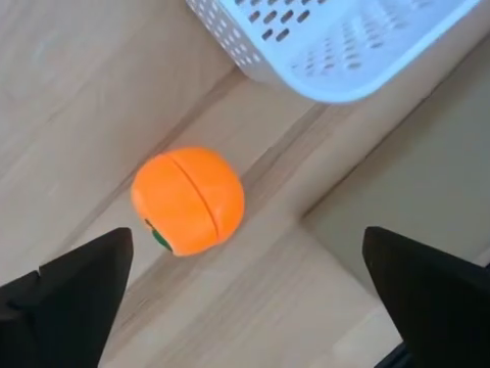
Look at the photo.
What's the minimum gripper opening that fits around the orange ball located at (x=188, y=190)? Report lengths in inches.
1.9 in
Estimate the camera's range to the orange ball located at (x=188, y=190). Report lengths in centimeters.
14.6 cm
